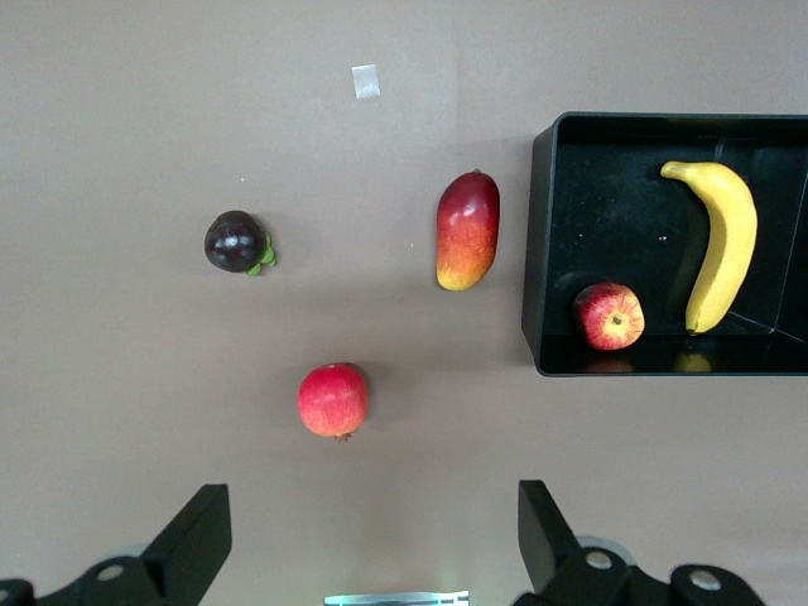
If you listed the objects in the order a Hebrew reader scans a line, which comes last, the oblong red mango-like fruit at (470, 201) or the apple at (607, 309)?
Answer:
the oblong red mango-like fruit
Suppose the image is rotated 180 degrees. Which of the oblong red mango-like fruit at (470, 201) or the apple at (607, 309) would end up nearer the bottom edge?
Answer:
the oblong red mango-like fruit
If the oblong red mango-like fruit at (470, 201) should be pushed toward the apple at (607, 309), do the fingers go on its right or left side in the camera image?
Answer:
left
